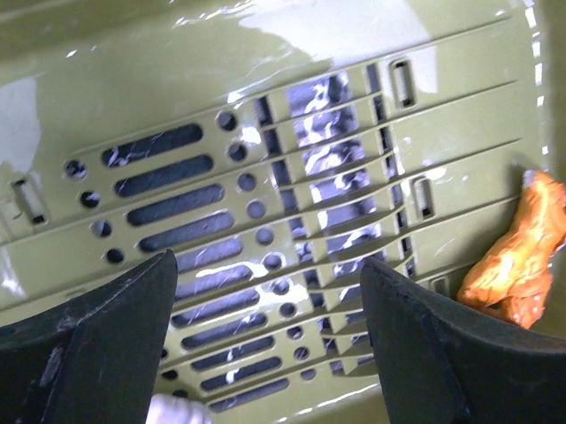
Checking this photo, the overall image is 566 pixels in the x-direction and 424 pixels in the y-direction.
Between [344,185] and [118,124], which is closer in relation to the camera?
[118,124]

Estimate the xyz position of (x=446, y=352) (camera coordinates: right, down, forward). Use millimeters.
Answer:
(32, 28, 76)

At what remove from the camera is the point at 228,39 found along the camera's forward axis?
178 mm

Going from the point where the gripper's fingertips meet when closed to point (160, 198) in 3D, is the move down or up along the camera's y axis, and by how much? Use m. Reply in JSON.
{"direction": "up", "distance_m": 0.027}

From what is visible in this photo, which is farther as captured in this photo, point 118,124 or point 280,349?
point 280,349

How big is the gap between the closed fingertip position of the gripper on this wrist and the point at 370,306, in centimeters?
4.2

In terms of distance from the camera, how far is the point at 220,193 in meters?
0.198

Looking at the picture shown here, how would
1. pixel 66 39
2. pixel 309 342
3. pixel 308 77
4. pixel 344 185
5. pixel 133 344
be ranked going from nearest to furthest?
pixel 133 344 < pixel 66 39 < pixel 308 77 < pixel 344 185 < pixel 309 342

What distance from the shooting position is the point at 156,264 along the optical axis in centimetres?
12.8

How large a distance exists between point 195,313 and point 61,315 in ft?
0.440

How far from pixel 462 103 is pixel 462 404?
0.583 ft

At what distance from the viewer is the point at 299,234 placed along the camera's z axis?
21.4 cm

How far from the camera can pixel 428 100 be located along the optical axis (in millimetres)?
203

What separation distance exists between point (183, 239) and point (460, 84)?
6.60 inches

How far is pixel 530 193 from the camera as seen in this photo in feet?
0.697

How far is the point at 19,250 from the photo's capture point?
18.2 centimetres

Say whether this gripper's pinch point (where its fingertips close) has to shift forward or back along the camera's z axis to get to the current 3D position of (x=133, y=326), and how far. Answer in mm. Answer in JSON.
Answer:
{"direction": "back", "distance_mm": 44}

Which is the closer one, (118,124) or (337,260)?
(118,124)

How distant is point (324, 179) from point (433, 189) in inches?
2.57

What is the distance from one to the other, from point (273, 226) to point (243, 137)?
5.0 centimetres

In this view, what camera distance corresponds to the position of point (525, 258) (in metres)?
0.219

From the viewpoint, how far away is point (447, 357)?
7.5 centimetres

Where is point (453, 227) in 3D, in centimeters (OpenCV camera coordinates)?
(10.0, 0.9, 22.7)

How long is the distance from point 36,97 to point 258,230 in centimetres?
12.2

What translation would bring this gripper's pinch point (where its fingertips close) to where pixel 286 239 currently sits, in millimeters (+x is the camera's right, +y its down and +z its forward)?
(8, -5, 63)

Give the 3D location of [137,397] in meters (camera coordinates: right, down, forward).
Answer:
(-0.042, 0.054, 0.107)

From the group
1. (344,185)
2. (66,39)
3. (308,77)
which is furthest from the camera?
(344,185)
